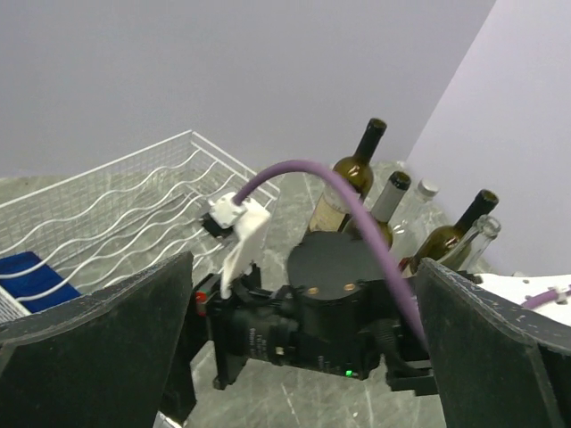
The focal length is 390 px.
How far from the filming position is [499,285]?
28.5 cm

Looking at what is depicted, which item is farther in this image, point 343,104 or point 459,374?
point 343,104

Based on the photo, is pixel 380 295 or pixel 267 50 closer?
pixel 380 295

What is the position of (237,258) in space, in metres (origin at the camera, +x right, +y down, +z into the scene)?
(-0.035, 0.033, 0.294)

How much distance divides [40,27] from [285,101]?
429 mm

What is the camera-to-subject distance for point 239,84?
75.8 cm

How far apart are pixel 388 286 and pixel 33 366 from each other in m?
0.194

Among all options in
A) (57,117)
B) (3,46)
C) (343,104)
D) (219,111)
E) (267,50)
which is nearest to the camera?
(3,46)

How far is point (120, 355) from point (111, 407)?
12 millimetres

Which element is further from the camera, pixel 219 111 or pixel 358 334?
pixel 219 111

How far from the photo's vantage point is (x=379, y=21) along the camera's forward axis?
773 millimetres

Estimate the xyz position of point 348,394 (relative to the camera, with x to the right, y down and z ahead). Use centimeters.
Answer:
(9.5, 27.1, 56.6)

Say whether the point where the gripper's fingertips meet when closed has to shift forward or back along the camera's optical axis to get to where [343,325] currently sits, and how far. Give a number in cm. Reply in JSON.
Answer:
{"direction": "forward", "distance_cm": 9.2}

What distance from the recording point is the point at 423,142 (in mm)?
1072

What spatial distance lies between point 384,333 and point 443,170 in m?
0.867

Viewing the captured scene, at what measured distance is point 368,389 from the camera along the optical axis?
58.0 cm

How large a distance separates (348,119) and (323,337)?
29.95 inches

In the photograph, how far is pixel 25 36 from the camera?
1.903 ft

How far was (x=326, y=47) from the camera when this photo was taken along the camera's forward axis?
2.533 feet

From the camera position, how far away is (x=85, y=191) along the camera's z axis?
0.724 metres

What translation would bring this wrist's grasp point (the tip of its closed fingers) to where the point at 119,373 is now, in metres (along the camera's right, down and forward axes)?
(-0.047, 0.020, -0.053)

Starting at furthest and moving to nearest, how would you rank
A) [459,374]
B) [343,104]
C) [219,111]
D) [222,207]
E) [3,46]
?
[343,104]
[219,111]
[3,46]
[222,207]
[459,374]

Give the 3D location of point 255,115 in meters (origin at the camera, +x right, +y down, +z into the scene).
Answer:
(-0.061, -0.208, 0.823)

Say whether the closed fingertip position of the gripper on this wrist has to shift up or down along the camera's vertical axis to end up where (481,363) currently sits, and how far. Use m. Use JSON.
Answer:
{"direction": "down", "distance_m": 0.017}

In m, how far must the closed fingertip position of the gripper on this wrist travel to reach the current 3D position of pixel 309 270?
0.094

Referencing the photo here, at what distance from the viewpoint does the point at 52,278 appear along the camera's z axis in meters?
0.511

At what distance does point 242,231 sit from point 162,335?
168mm
